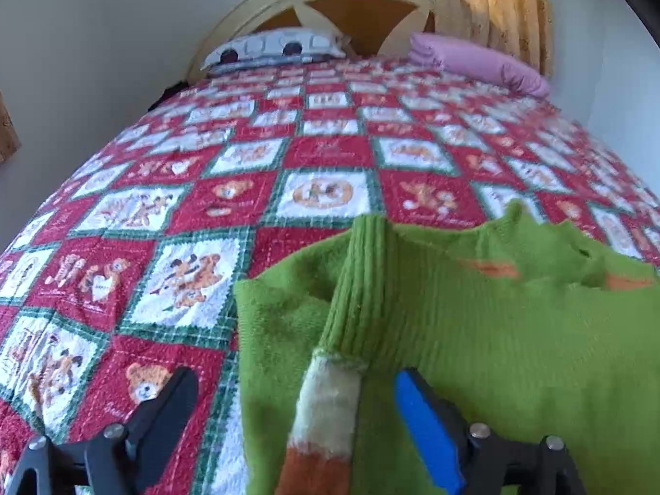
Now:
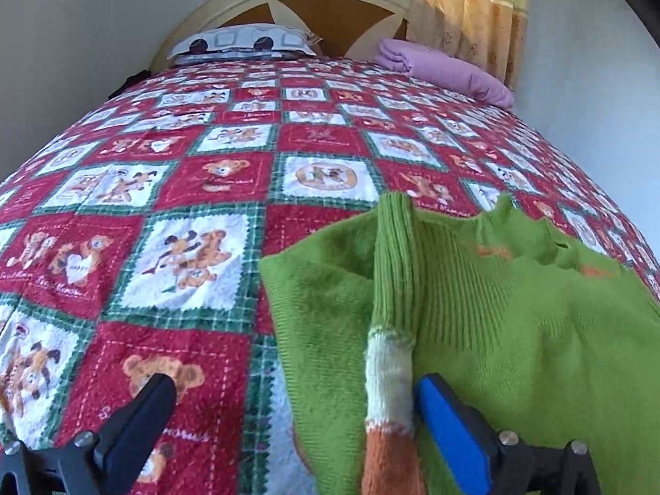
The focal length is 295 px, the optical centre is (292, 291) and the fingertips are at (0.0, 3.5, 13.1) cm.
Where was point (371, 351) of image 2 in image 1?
[310, 374]
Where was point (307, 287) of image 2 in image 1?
[265, 312]
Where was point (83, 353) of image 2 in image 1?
[99, 359]
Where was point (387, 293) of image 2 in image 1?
[339, 318]
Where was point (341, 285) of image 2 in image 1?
[298, 310]
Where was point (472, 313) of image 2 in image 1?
[445, 339]
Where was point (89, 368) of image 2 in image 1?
[102, 372]
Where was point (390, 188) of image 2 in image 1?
[385, 201]
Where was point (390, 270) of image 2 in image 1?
[348, 295]
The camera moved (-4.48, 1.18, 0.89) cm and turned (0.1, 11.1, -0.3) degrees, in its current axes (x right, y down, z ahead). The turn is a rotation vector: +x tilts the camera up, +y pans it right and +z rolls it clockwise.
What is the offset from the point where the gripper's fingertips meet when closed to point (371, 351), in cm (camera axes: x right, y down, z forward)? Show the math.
Match in image 1: (310, 374)
Lens distortion: small
With the camera's turn undone = (310, 374) rotated by (-0.1, -11.1, 0.3) degrees = (252, 375)
Parallax in x = 252 − 371 = -119 px
Pixels from centre = 252 − 292 = -40 px
Depth = (focal length × move right − pixels from centre × move ahead) / parallax = (295 × (-4.48) − (-40) × 0.89) / (-119) = (-1321.6 − (-35.6)) / (-119) = -1286 / (-119) = 10.8 cm
Right of the camera = (x − centre x) × depth / focal length = (371 − 292) × 10.8 / 295 = 2.9 cm
Down from the camera = (y − centre y) × depth / focal length = (351 − 291) × 10.8 / 295 = 2.2 cm
Offset = (right, down, depth) − fingertips = (2.9, 2.2, 10.8) − (0.0, 3.5, 13.1) = (2.9, -1.3, -2.3) cm
Would the fingertips close on that exact spot? maybe
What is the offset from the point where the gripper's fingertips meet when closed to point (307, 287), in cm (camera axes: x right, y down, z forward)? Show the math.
Match in image 1: (265, 312)
Lens distortion: small
With the camera's turn undone = (265, 312) rotated by (-0.1, -11.1, 0.3) degrees = (205, 313)
Parallax in x = 205 − 307 = -102 px
Pixels from centre = 205 − 292 = -87 px
Depth = (focal length × move right − pixels from centre × move ahead) / parallax = (295 × (-4.48) − (-87) × 0.89) / (-102) = (-1321.6 − (-77.43)) / (-102) = -1244.17 / (-102) = 12.2 cm
Right of the camera = (x − centre x) × depth / focal length = (307 − 292) × 12.2 / 295 = 0.6 cm
Down from the camera = (y − centre y) × depth / focal length = (287 − 291) × 12.2 / 295 = -0.2 cm
Offset = (right, down, depth) − fingertips = (0.6, -0.2, 12.2) − (0.0, 3.5, 13.1) = (0.6, -3.7, -0.9) cm
Would the fingertips close on that exact spot? no
